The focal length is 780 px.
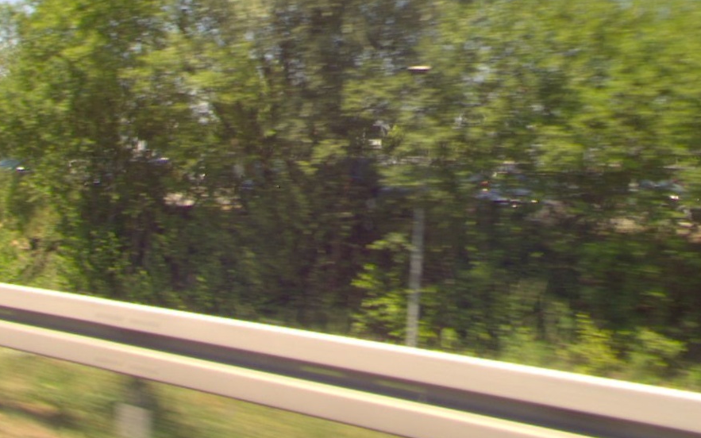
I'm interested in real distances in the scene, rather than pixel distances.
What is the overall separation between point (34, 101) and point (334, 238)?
267 inches

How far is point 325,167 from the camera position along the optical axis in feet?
51.1

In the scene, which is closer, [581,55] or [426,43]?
[426,43]

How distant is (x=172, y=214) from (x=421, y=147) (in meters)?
8.37

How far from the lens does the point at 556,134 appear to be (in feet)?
39.3

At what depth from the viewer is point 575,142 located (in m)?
12.1

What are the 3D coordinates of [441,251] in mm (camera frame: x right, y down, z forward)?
(1679, 551, 14681)

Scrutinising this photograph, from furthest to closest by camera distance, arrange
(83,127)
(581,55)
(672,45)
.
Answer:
(83,127)
(581,55)
(672,45)

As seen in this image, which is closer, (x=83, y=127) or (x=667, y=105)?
(x=667, y=105)

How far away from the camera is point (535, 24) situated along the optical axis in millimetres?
12080

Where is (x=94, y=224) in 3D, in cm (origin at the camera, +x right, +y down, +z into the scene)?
(-613, 13, 1880)

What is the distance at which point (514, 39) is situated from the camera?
11877mm

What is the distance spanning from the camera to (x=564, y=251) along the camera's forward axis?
14.6 meters

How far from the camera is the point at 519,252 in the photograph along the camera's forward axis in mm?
14526

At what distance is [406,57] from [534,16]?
4.11 metres

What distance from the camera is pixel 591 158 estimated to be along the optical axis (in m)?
13.6

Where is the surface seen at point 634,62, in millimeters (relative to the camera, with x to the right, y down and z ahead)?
(4108, -2182, 11116)

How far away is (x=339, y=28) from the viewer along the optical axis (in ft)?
44.4

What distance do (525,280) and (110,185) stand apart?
10.4m

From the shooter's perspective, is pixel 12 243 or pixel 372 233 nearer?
pixel 372 233

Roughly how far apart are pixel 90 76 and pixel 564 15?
8827mm

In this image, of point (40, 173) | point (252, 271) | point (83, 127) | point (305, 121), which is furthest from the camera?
point (40, 173)

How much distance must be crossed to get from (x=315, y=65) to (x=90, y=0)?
3.90 m
